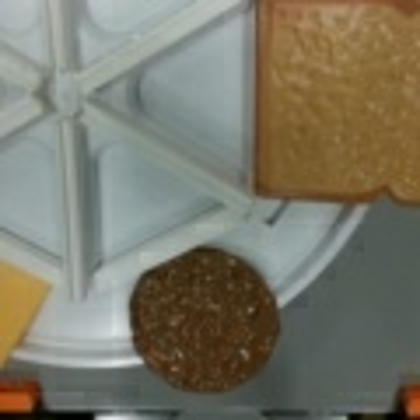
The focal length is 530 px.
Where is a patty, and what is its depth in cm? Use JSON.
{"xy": [204, 320], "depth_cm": 25.4}
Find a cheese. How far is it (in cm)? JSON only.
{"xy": [22, 295], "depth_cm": 25.3}
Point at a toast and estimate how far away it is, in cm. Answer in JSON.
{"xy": [337, 82], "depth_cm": 20.3}
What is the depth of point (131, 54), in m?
0.201
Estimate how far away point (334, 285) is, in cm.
34.5
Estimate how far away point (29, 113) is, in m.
0.207
